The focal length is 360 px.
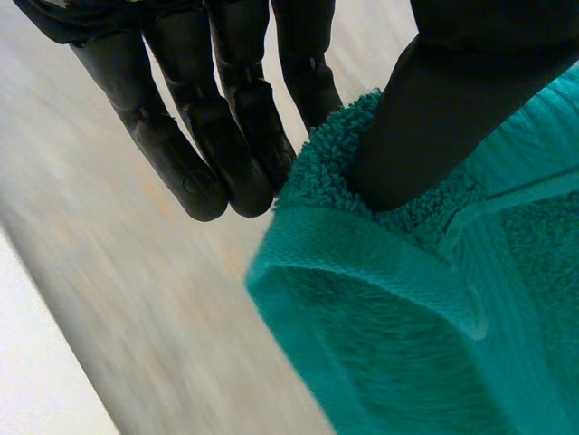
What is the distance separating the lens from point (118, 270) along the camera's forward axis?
517 millimetres

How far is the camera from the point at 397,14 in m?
0.477

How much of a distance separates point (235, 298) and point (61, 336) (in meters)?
0.255

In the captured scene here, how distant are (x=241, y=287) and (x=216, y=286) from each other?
3.6cm

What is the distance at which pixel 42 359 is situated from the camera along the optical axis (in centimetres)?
49.7

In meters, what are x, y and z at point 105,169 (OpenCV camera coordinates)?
(-0.275, -0.075, 0.525)

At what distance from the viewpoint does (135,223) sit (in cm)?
52.1

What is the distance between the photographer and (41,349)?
0.498 meters

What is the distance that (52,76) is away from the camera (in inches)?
20.90

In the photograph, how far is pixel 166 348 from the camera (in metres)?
0.511

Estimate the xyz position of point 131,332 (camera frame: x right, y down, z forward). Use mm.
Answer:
(-230, 161, 511)

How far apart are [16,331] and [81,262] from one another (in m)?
0.126

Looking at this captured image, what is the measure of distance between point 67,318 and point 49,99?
0.328 meters

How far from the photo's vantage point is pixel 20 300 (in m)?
0.503

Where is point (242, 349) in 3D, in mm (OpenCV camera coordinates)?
(-69, 188, 518)

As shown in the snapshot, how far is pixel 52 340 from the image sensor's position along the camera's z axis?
0.503 m

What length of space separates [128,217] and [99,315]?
0.488 feet

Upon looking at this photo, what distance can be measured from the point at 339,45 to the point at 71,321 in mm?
543
